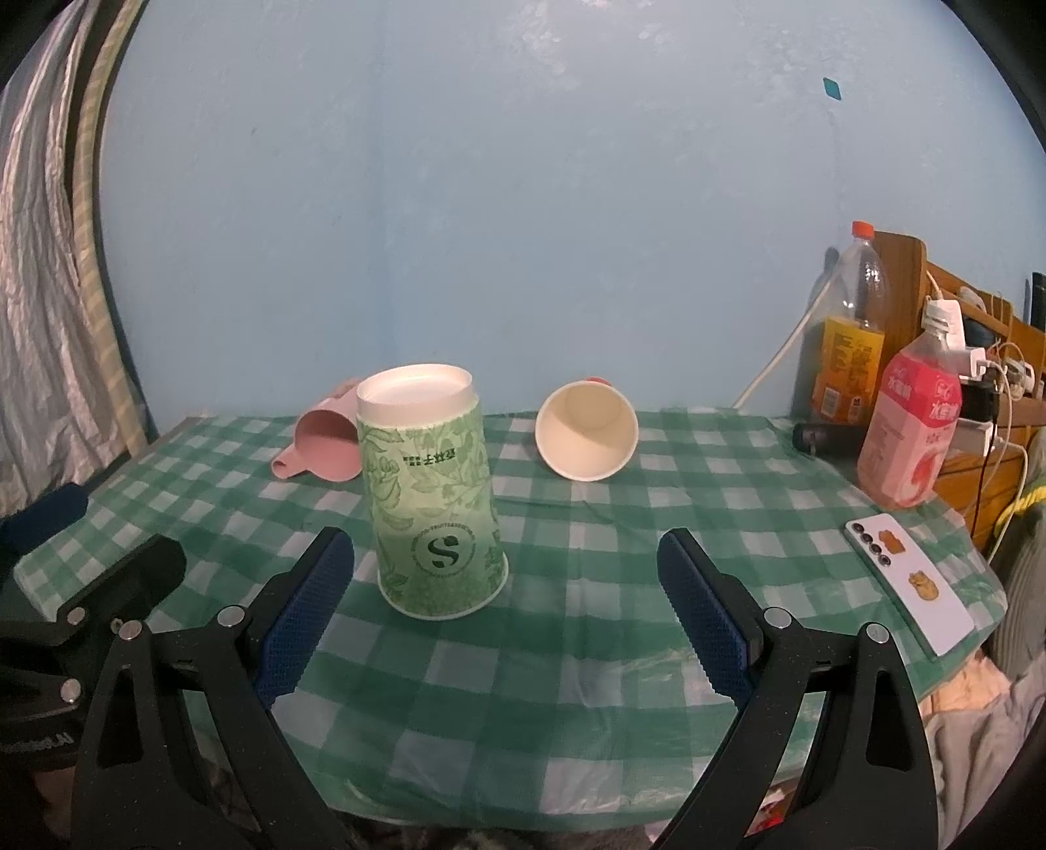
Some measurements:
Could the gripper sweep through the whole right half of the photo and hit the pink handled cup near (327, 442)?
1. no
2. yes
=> 1
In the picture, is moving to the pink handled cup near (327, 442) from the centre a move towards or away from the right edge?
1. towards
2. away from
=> 2
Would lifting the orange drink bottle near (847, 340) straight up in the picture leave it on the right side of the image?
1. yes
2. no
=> 1
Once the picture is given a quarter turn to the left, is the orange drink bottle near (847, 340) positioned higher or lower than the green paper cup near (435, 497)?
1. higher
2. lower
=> 1
